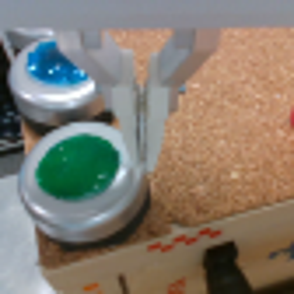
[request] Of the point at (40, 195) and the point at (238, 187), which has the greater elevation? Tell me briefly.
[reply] It's the point at (40, 195).
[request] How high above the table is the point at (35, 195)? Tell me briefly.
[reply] It's 37 mm up.
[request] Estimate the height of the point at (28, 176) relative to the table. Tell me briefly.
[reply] Its height is 38 mm.
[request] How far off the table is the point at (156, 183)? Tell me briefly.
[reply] Its height is 0 mm.
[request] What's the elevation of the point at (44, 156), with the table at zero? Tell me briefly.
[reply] It's 41 mm up.
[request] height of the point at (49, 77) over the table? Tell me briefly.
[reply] Its height is 42 mm.
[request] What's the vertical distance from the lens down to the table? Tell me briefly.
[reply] It's 202 mm up.
